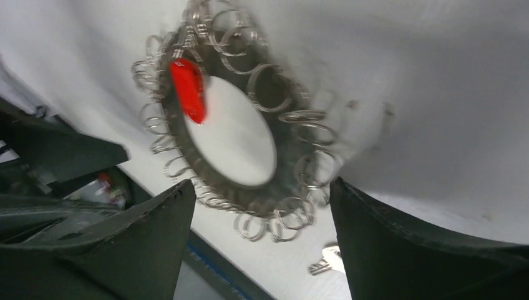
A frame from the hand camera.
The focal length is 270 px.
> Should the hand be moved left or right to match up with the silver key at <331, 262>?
Right.
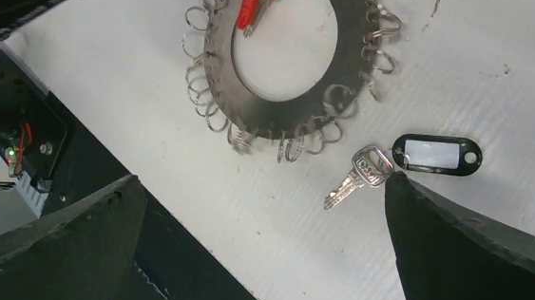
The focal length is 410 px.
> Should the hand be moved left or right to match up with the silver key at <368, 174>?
Right.
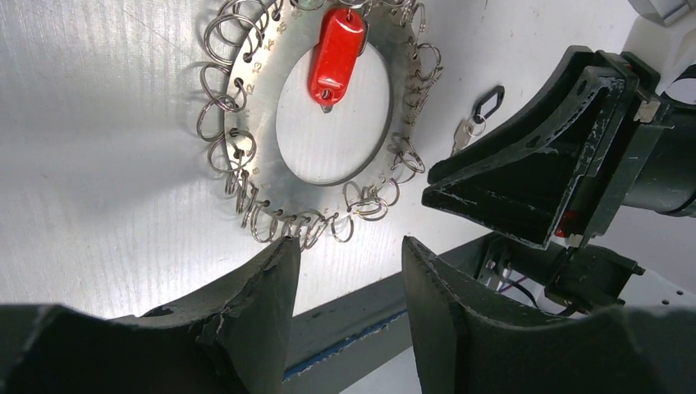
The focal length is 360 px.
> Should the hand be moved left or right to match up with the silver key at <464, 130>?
Right.
